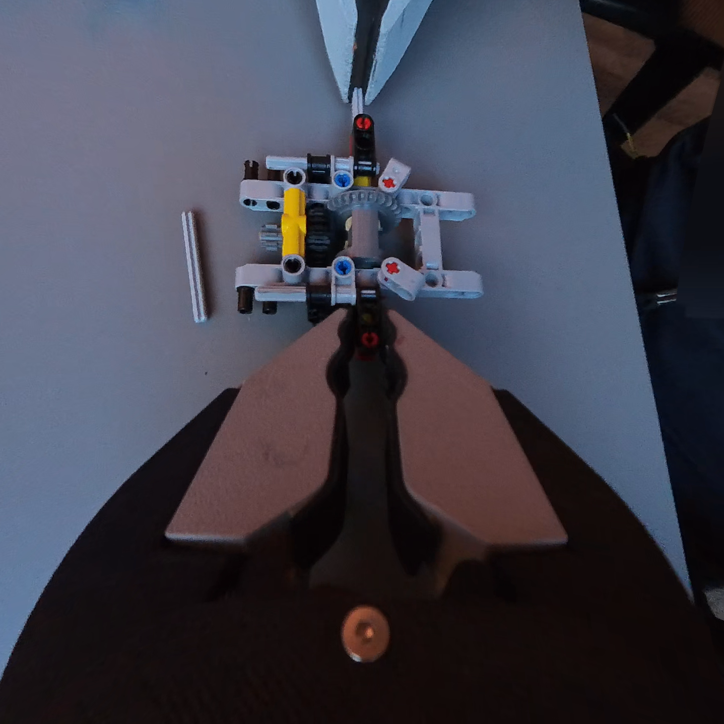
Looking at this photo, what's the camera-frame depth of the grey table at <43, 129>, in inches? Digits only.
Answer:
5.3
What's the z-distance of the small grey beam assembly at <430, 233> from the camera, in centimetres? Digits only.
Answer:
14.4
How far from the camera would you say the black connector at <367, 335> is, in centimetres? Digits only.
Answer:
12.9
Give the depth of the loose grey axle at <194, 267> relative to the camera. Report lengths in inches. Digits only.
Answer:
5.4
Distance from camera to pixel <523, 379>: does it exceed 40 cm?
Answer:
No
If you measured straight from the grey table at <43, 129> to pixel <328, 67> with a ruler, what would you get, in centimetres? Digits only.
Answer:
11.3
